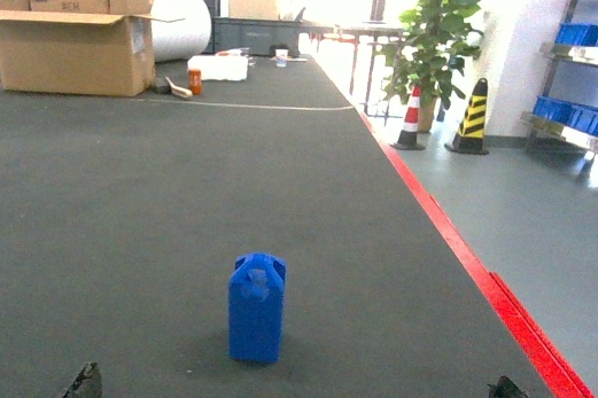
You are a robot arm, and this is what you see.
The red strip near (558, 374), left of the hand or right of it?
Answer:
right
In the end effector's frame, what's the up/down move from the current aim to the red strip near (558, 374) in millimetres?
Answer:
down by 180 millimeters
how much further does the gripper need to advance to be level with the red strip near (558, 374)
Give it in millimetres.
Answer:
approximately 167 millimeters
